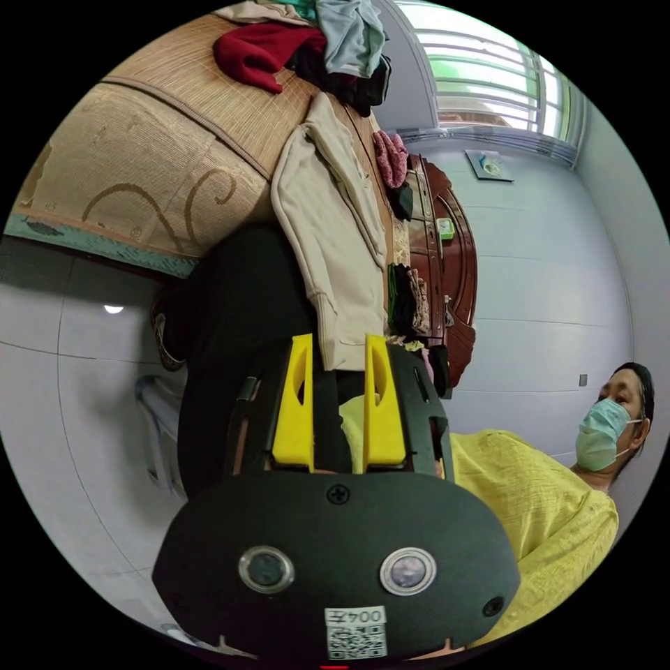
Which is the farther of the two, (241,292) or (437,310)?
(437,310)

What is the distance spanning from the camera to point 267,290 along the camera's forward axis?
18.4 centimetres

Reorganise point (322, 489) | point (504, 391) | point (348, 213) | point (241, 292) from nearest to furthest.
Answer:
1. point (322, 489)
2. point (241, 292)
3. point (348, 213)
4. point (504, 391)

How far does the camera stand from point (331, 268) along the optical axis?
1.187 feet

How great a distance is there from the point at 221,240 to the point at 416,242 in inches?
57.01

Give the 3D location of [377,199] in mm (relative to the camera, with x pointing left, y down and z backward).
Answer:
(-200, -707, -819)

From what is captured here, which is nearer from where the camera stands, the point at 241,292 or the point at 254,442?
the point at 254,442

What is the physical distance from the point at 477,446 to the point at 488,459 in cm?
5.4

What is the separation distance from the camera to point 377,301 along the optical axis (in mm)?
666

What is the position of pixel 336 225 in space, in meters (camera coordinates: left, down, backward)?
(0.002, -0.245, -0.372)

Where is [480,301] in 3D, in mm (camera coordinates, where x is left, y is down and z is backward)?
(-1126, -318, -1293)

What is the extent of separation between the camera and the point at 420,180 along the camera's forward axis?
1.331 meters

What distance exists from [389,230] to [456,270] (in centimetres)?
66.7

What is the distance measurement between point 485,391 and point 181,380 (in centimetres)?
180.4

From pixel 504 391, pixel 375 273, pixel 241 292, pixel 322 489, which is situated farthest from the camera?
pixel 504 391

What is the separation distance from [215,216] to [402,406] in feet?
0.883

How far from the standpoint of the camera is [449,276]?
1.333 meters

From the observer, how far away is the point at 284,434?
68mm

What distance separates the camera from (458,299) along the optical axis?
1306 mm

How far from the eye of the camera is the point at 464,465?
211 mm

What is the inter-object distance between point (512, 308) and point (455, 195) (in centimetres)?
114.9

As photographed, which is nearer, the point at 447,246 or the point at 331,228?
the point at 331,228

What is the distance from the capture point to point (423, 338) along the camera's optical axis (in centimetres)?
124.7
